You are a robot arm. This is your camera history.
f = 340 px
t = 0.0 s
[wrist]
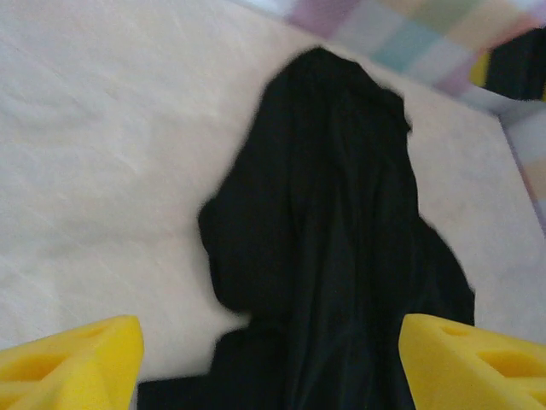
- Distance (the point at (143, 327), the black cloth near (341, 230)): 21 centimetres
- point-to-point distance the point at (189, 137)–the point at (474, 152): 56 centimetres
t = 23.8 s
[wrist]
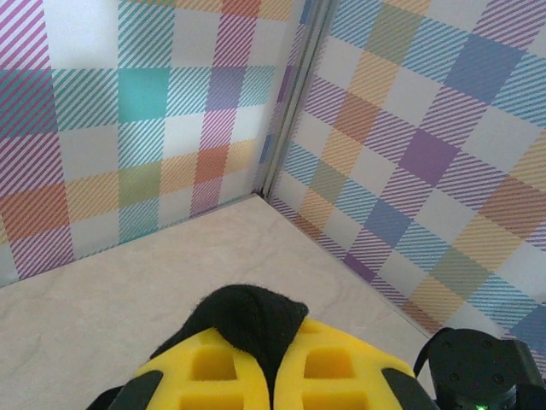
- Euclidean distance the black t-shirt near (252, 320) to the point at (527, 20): 66 centimetres
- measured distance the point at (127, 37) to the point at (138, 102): 10 centimetres
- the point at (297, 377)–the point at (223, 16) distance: 61 centimetres
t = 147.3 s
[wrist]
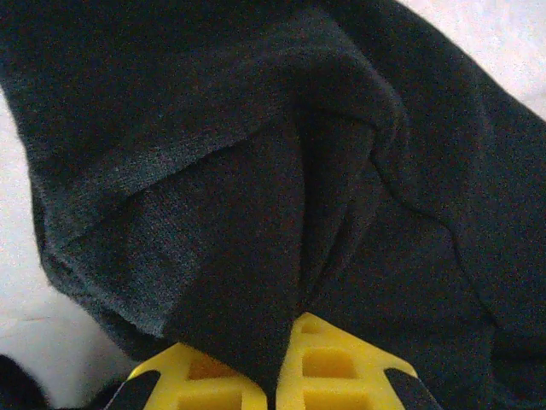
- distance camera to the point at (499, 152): 17 centimetres
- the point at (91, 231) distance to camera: 7 centimetres
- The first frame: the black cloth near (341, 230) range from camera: 35 centimetres
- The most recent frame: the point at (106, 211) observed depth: 7 centimetres
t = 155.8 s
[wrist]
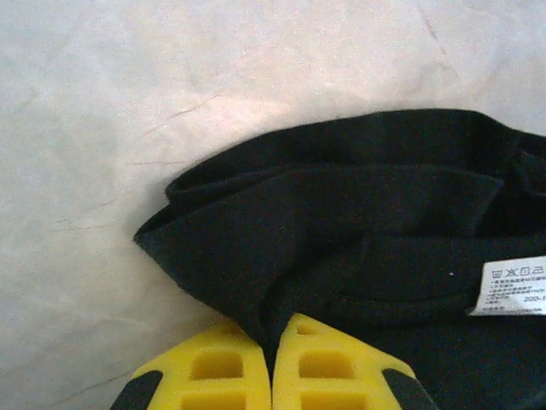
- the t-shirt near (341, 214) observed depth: 9 centimetres
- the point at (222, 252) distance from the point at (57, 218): 3 centimetres
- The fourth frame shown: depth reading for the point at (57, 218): 7 centimetres
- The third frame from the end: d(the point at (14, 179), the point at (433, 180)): 72 centimetres
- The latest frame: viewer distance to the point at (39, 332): 7 centimetres
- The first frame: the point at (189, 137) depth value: 34 centimetres
